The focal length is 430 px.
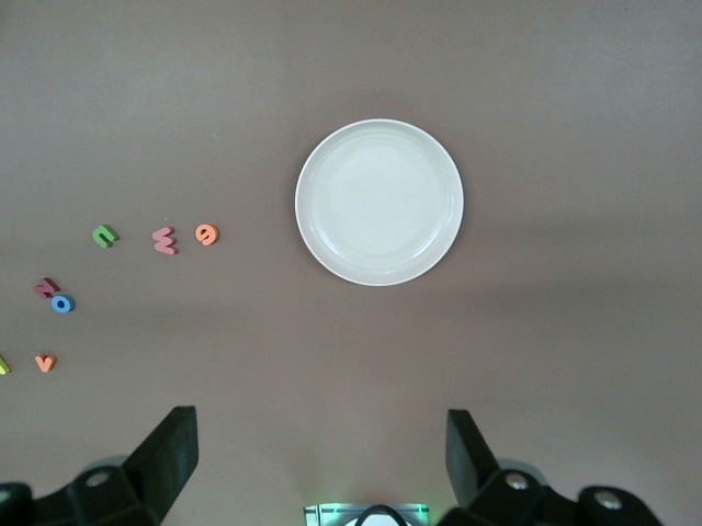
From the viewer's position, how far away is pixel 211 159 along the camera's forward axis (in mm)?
516

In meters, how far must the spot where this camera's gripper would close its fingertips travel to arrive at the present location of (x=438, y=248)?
0.386

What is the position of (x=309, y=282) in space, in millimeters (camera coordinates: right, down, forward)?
(-58, 23, 559)

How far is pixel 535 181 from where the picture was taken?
51.2 centimetres

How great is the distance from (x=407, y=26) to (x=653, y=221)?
381mm

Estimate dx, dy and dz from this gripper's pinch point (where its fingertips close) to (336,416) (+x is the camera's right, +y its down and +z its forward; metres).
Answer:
(-0.015, 0.163, 0.456)

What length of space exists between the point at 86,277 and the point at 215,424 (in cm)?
27.7

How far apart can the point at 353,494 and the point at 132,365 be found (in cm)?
38.9

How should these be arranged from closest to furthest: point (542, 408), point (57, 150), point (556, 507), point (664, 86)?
point (556, 507) → point (664, 86) → point (57, 150) → point (542, 408)

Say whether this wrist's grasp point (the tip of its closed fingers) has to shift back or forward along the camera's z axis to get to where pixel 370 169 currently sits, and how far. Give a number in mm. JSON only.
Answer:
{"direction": "forward", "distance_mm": 347}

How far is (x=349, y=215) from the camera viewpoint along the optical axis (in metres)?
0.527

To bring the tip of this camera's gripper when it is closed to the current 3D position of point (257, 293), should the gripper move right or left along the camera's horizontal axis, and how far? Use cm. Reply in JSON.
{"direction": "left", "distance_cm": 11.8}

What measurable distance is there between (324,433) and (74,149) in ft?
1.663

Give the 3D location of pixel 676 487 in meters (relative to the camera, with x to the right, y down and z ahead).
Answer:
(0.488, 0.337, 0.638)

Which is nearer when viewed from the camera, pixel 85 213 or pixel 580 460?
pixel 85 213

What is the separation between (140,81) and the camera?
49.2 cm

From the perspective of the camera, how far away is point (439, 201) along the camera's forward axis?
1.685 ft

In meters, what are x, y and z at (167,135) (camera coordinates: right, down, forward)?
(-0.225, -0.156, 0.509)

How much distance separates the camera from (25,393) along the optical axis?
62.5 centimetres

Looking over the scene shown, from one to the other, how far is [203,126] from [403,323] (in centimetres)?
35.4

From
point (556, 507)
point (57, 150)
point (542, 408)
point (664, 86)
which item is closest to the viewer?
point (556, 507)

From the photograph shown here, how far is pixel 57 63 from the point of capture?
1.606 feet

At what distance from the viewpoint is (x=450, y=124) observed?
496 mm

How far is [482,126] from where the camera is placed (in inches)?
19.52

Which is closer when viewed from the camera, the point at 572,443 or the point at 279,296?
the point at 279,296

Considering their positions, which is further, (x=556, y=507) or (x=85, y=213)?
(x=85, y=213)

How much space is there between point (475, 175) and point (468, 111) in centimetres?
7.5
